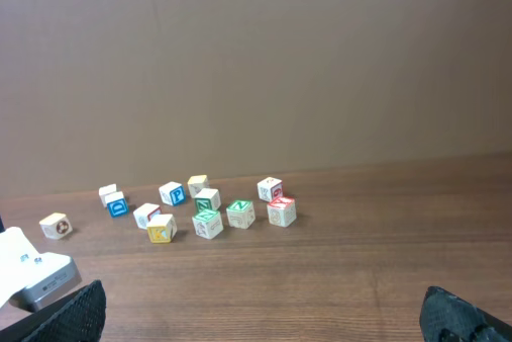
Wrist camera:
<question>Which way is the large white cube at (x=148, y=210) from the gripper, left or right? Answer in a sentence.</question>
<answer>Measured against the claw, the large white cube at (x=148, y=210) lies left.</answer>
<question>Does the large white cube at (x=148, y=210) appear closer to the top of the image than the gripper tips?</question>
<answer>Yes.</answer>
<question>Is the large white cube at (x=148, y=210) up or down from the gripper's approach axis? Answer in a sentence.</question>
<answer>To aim directly at the large white cube at (x=148, y=210), the end effector must shift, in its own frame, down.</answer>
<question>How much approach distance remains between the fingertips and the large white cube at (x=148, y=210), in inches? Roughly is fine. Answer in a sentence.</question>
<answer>In the pointing direction, the distance still to close between the jaws and the large white cube at (x=148, y=210) is 14 inches.</answer>
